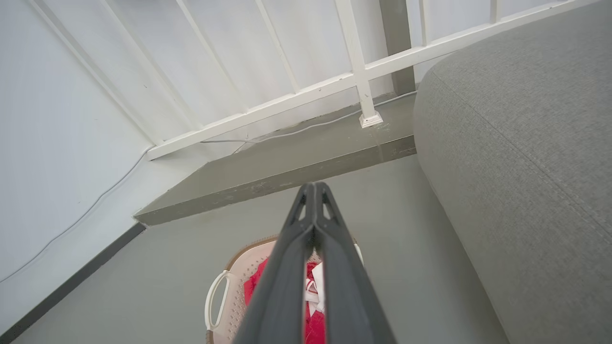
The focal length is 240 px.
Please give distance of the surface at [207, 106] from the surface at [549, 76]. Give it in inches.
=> 42.2
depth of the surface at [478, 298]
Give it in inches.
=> 15.3
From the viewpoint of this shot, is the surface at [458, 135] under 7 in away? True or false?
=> False.
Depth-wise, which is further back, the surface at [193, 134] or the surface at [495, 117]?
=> surface at [193, 134]
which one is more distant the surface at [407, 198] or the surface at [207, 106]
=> surface at [207, 106]
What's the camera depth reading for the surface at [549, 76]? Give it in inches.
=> 9.6
